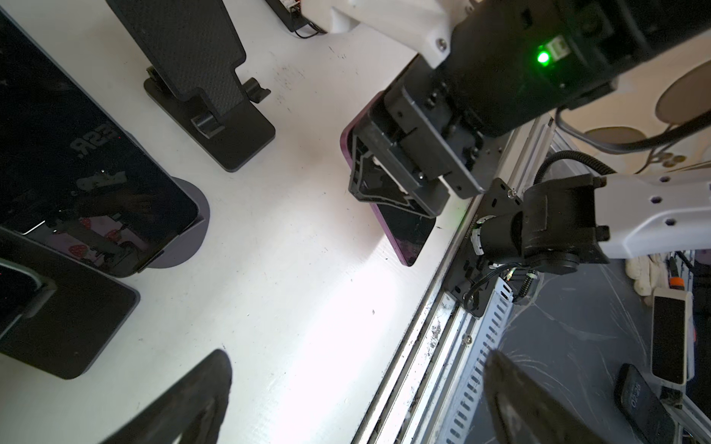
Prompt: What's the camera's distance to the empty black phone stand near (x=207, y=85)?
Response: Approximately 206 mm

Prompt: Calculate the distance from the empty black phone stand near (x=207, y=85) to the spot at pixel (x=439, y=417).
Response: Approximately 403 mm

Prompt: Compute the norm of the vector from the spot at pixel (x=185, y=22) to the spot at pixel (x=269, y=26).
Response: Approximately 166 mm

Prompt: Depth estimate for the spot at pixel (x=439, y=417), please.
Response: Approximately 303 mm

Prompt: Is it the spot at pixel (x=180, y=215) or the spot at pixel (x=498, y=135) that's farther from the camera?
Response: The spot at pixel (x=180, y=215)

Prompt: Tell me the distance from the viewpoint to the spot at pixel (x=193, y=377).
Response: Approximately 78 mm

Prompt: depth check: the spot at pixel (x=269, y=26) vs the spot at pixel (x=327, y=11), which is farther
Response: The spot at pixel (x=269, y=26)

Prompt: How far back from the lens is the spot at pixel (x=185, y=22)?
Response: Approximately 180 mm

